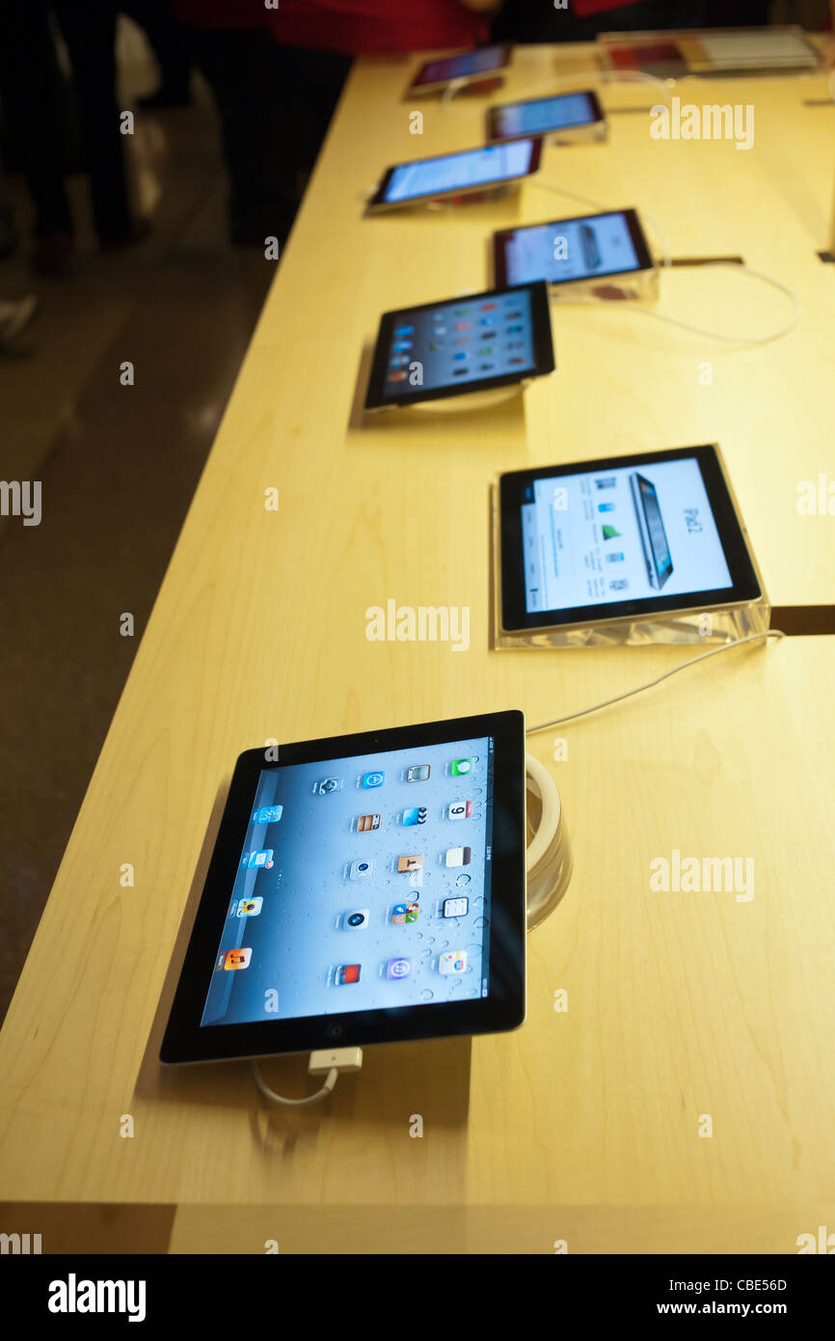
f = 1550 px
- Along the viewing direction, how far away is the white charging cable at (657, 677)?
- 106.0 cm.
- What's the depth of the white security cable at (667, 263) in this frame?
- 154.9 cm.
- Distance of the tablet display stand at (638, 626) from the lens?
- 108.3 cm.
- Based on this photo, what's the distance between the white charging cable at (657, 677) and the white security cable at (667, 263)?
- 64.4 cm.
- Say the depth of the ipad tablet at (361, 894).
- 90.7 cm.
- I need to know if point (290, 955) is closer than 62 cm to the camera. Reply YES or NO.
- NO.
